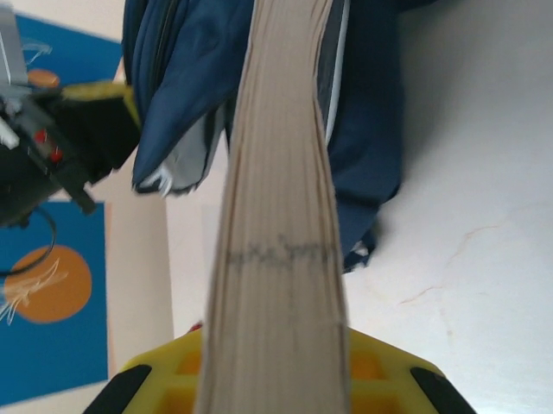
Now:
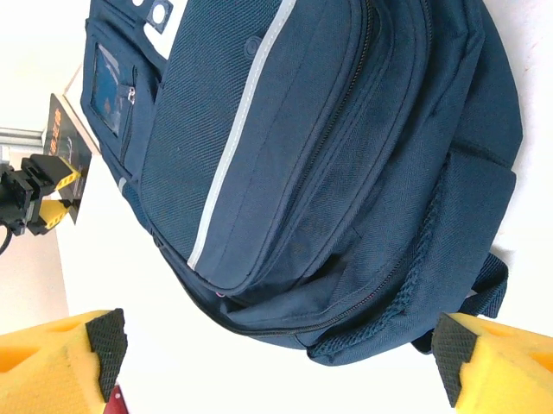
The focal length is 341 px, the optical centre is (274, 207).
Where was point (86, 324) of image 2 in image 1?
on the gripper
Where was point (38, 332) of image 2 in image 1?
on the gripper
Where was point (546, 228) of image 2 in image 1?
out of view
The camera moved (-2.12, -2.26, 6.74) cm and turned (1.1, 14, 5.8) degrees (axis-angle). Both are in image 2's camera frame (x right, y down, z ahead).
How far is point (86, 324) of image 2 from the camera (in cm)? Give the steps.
Match in image 1: it moves with the camera, so can't triangulate
Estimated depth ≈ 7.9 cm
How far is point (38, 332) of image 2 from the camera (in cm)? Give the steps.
Match in image 1: it moves with the camera, so can't triangulate
Estimated depth ≈ 7.6 cm
